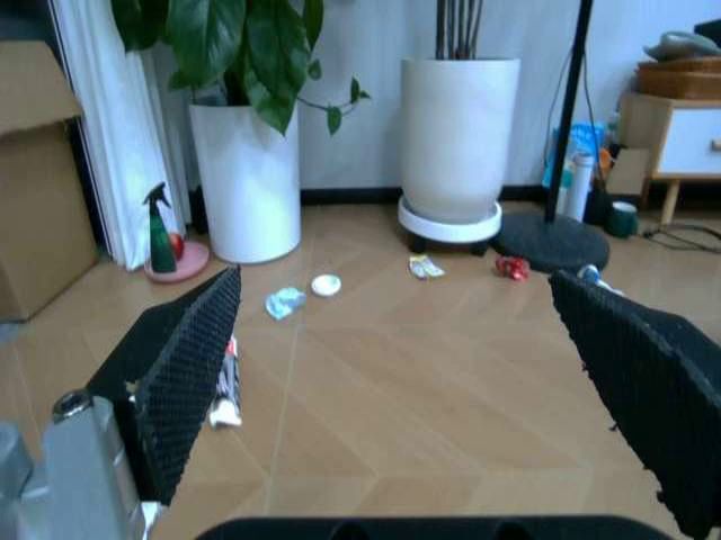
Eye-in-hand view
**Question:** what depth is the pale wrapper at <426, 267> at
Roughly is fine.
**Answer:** 4 feet

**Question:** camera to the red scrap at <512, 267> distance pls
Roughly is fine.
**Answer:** 4 feet

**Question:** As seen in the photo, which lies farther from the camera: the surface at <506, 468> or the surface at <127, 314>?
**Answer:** the surface at <127, 314>

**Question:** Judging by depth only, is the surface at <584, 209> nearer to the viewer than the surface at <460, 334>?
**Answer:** nope

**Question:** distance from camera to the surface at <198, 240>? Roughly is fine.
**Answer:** 5 feet

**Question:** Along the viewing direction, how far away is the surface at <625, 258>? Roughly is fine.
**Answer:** 4 feet

